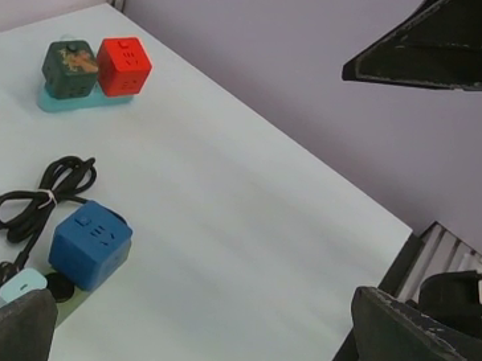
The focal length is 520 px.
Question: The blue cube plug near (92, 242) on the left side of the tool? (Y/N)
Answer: Y.

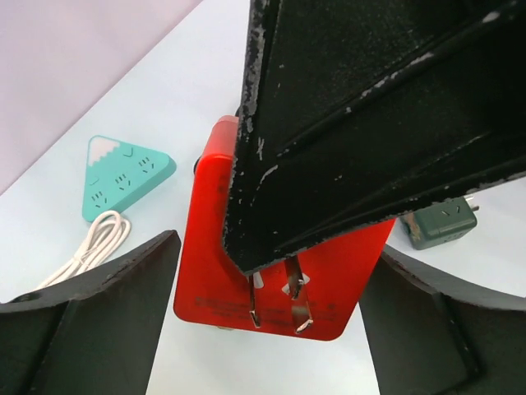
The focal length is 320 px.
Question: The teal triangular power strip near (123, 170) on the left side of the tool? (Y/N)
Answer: Y.

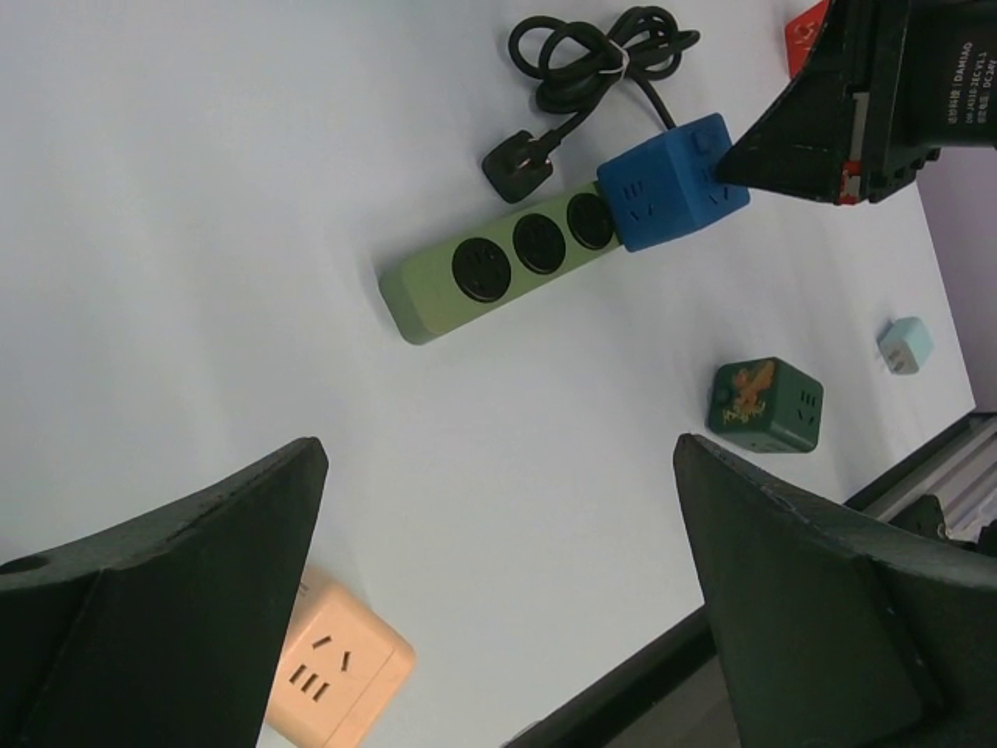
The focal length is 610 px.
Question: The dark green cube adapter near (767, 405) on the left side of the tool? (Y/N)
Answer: N.

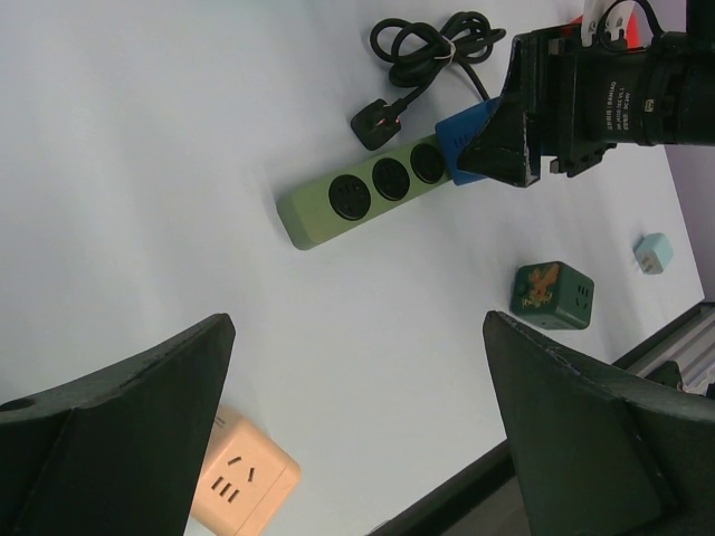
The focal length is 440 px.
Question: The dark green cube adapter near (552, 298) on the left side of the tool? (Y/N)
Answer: N.

